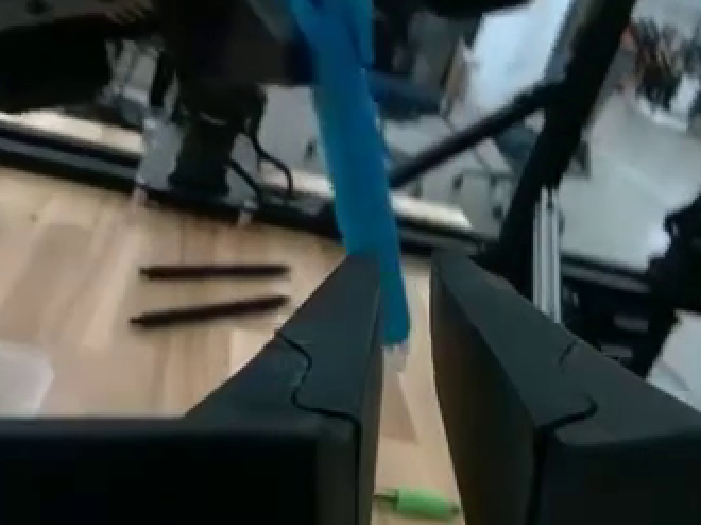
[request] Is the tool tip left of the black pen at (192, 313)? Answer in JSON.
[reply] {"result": false}
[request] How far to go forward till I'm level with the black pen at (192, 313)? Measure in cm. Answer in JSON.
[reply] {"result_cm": 36.2}
